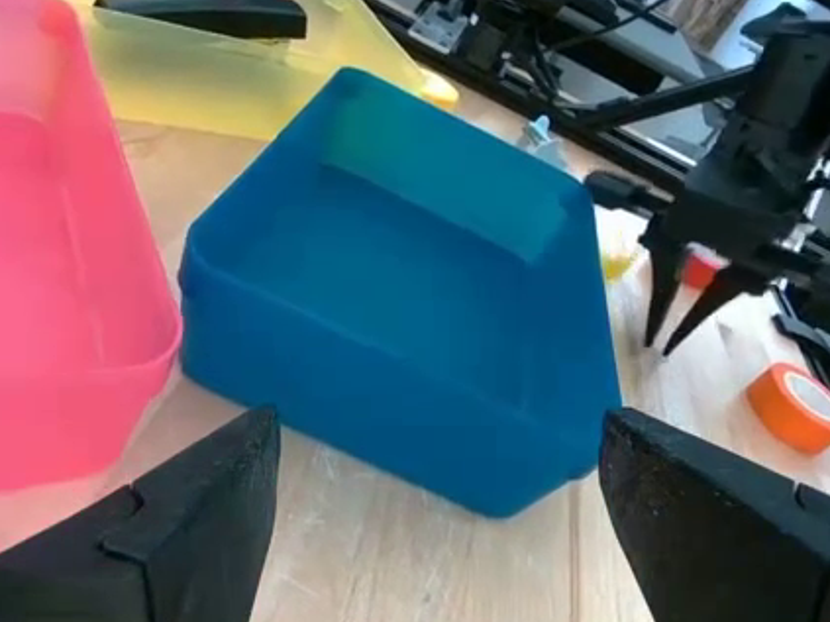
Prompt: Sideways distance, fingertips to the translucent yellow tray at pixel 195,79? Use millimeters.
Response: I'd say 122 mm left.

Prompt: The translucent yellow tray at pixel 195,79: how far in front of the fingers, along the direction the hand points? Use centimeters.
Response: It's 31.7 cm.

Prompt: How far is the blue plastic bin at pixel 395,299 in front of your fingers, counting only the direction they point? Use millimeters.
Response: Estimated 255 mm.

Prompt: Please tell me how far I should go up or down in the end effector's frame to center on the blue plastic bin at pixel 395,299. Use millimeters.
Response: Go 63 mm down.

